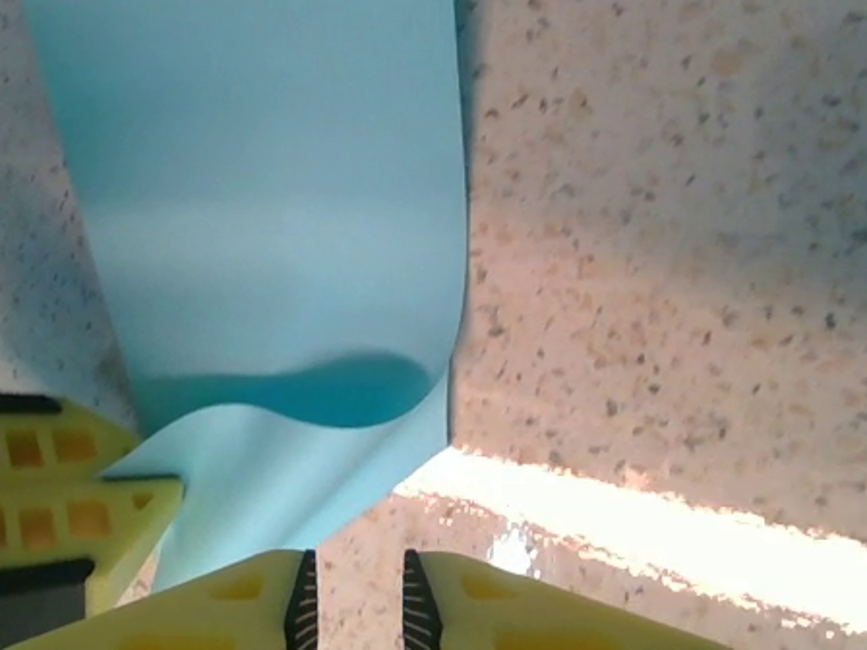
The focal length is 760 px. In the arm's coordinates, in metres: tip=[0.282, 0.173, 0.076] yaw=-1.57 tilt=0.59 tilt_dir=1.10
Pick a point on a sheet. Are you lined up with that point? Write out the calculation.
Sheet: at (269, 163)
Spot straight below the gripper: (538, 417)
Offset right in the image ≈ -0.063 m
Offset up in the image ≈ 0.050 m
Image right, in the arm's axes = (cos(yaw), sin(yaw)) = (cos(-1.57), sin(-1.57)) = (0.001, -1.000)
Image up, in the arm's axes = (-sin(yaw), cos(yaw)) = (1.000, 0.001)
Move = offset right × image right + offset up × image up = -0.063 × (0.001, -1.000) + 0.050 × (1.000, 0.001) = (0.050, 0.063) m
Target = tip + move = (0.282, 0.173) + (0.050, 0.063) = (0.332, 0.236) m
Length of the move = √(0.050² + 0.063²) = 0.080 m
Lined up (within 0.02 m)? 0.080 ≥ 0.02, so no
